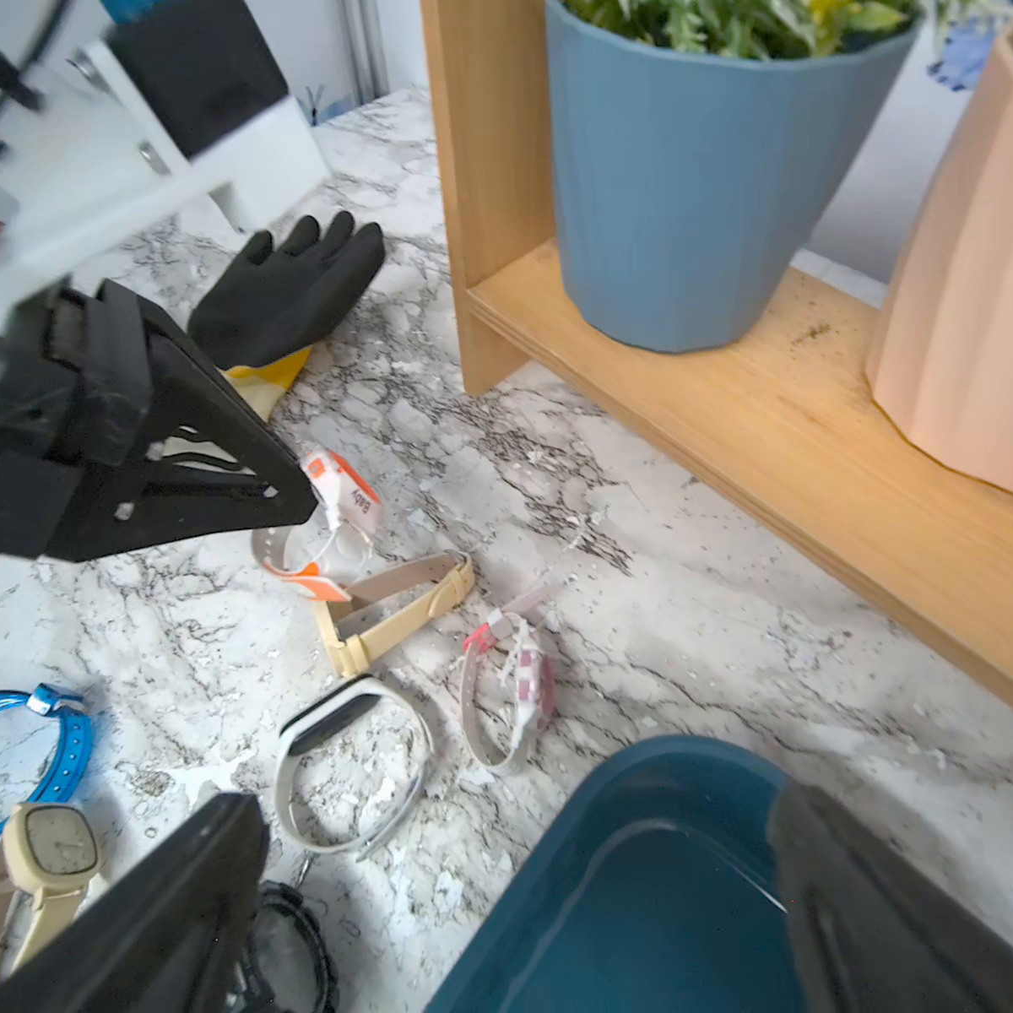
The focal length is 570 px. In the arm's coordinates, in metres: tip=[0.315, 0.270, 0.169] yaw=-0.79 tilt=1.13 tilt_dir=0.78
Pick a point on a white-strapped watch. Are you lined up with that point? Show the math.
White-strapped watch: at (336, 712)
Going straight down, the gripper lands at: (503, 893)
Gap right in the picture ≈ -0.072 m
Gap up in the picture ≈ 0.066 m
Picture right, in the arm's axes = (cos(yaw), sin(yaw)) = (cos(-0.79), sin(-0.79)) = (0.704, -0.710)
Picture up, in the arm's axes = (-sin(yaw), cos(yaw)) = (0.710, 0.704)
Move = gap right · picture right + gap up · picture up = -0.072 · (0.704, -0.710) + 0.066 · (0.710, 0.704) = (-0.004, 0.098) m
Goal = tip + move = (0.315, 0.270) + (-0.004, 0.098) = (0.311, 0.368) m
Length of the move = √((-0.004)² + 0.098²) = 0.098 m
Lined up (within 0.02 m)? 0.098 ≥ 0.02, so no
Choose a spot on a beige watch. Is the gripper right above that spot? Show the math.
Beige watch: at (448, 571)
Going straight down, the gripper lands at: (503, 893)
Gap right in the picture ≈ -0.029 m
Gap up in the picture ≈ 0.138 m
Picture right, in the arm's axes = (cos(yaw), sin(yaw)) = (cos(-0.79), sin(-0.79)) = (0.704, -0.710)
Picture up, in the arm's axes = (-sin(yaw), cos(yaw)) = (0.710, 0.704)
Move = gap right · picture right + gap up · picture up = -0.029 · (0.704, -0.710) + 0.138 · (0.710, 0.704) = (0.078, 0.118) m
Goal = tip + move = (0.315, 0.270) + (0.078, 0.118) = (0.393, 0.388) m
Length of the move = √(0.078² + 0.118²) = 0.141 m
Lined up (within 0.02 m)? 0.141 ≥ 0.02, so no
